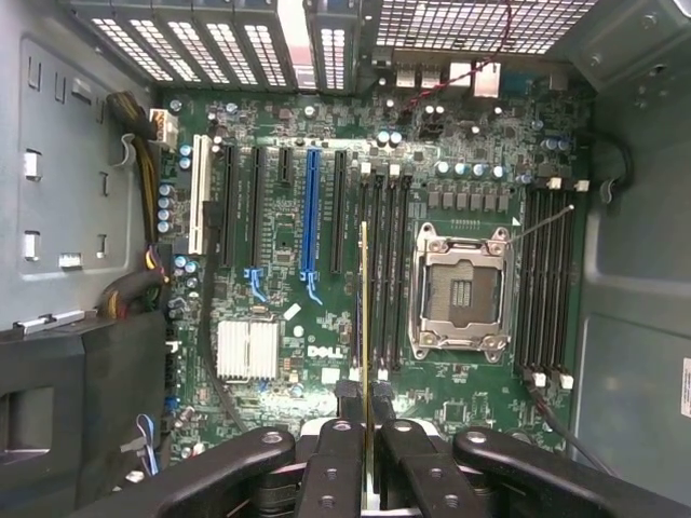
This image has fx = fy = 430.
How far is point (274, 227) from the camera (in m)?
0.32
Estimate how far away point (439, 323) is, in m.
0.32
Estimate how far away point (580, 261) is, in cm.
31.9
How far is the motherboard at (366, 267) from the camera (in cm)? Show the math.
Actual size ~ 30.3 cm
Endpoints: (174, 272), (579, 262)
Size in the image = sqrt((579 - 174)**2 + (272 - 262)**2) = 405 px
Depth = focal length * actual size / size in the image = 430 * 30.3 / 405 = 32.2 cm
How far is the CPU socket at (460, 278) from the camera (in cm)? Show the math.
Actual size ~ 8.4 cm
Endpoints: (457, 350), (463, 238)
Size in the image = sqrt((463 - 457)**2 + (350 - 238)**2) = 112 px
Depth = focal length * actual size / size in the image = 430 * 8.4 / 112 = 32.2 cm
